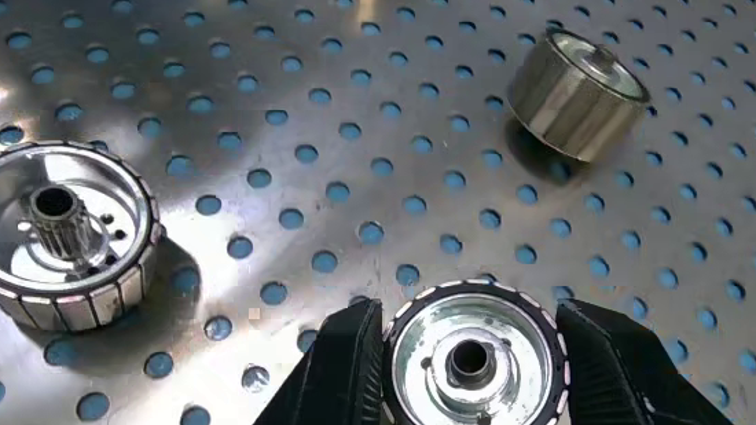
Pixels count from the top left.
Give your best guess for how wide the metal roller at <573, 95> is.
=> 36 millimetres
Estimate how far from the lens the metal roller at <573, 95> is.
=> 148 millimetres
